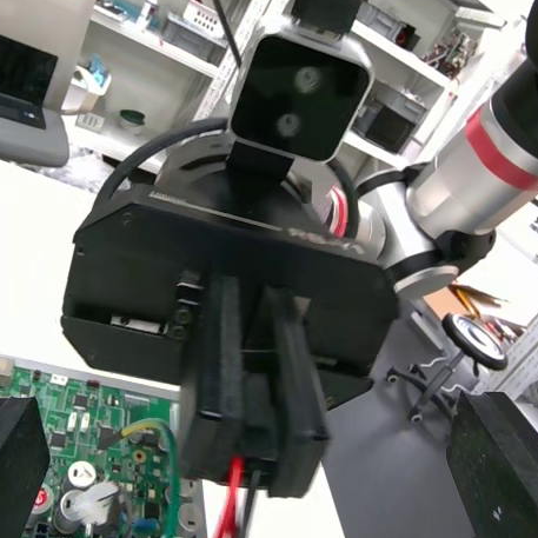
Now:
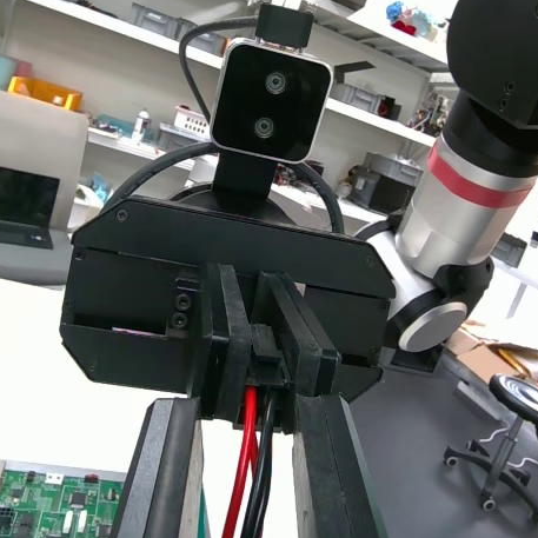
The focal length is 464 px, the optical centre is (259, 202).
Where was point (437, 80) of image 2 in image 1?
[463, 16]
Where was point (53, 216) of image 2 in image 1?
[48, 94]
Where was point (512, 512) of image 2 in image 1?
[435, 427]
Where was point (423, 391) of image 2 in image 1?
hidden
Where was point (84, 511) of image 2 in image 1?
[86, 413]
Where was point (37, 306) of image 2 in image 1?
[32, 195]
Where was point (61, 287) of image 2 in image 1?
[52, 171]
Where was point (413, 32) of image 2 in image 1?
out of view
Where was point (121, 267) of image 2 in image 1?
moved
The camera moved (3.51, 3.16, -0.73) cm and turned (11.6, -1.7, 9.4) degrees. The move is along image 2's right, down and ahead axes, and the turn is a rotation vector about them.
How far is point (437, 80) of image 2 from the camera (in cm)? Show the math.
In image 1: (463, 16)
Lens distortion: small
Without the rotation = (463, 16) rotated by (-11.6, 1.7, -9.4) degrees = (442, 87)
Parallax in y = 87 - 80 = 7 px, too small to triangulate
Estimated depth: about 302.0 cm
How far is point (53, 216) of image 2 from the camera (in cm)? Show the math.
In image 1: (48, 94)
Lens distortion: small
Without the rotation = (48, 94) rotated by (-11.6, 1.7, -9.4) degrees = (61, 224)
Parallax in x = 61 - 53 = 8 px, too small to triangulate
Estimated depth: about 180.4 cm
